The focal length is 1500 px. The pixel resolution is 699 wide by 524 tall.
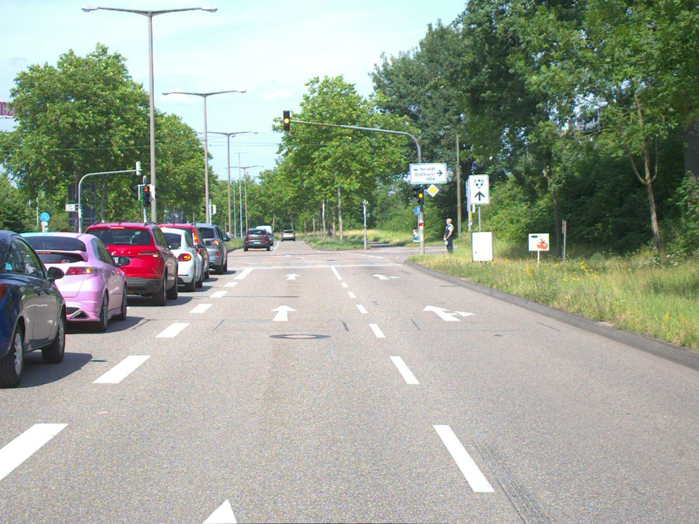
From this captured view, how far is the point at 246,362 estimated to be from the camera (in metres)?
16.6

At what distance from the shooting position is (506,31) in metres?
43.2

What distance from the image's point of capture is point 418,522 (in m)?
7.76

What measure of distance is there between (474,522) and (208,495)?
163 cm

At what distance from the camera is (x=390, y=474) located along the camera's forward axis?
30.9 feet

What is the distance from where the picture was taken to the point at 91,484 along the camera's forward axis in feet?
29.1

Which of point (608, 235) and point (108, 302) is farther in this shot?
point (608, 235)

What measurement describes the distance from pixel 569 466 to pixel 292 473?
180 centimetres

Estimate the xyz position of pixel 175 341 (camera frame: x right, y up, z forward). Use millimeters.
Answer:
(-2270, -1032, 19519)

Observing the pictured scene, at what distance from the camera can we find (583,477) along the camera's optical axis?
361 inches

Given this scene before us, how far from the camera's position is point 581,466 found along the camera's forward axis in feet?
31.4

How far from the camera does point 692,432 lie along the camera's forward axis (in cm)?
1117

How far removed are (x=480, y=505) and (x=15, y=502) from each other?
2579mm

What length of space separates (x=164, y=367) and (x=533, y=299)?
1404 cm

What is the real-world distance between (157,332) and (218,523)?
13428 mm

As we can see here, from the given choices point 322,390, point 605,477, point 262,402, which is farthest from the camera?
point 322,390

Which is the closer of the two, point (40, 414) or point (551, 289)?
point (40, 414)

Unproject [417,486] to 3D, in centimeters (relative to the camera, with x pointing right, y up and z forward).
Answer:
(41, -132, 888)

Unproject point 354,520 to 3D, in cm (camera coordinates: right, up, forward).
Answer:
(3, -134, 779)

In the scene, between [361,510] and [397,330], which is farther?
[397,330]

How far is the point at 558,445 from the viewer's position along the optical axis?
35.1ft

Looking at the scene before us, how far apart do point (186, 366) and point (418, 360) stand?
106 inches

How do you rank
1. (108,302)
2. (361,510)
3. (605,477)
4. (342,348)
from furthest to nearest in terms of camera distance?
(108,302), (342,348), (605,477), (361,510)
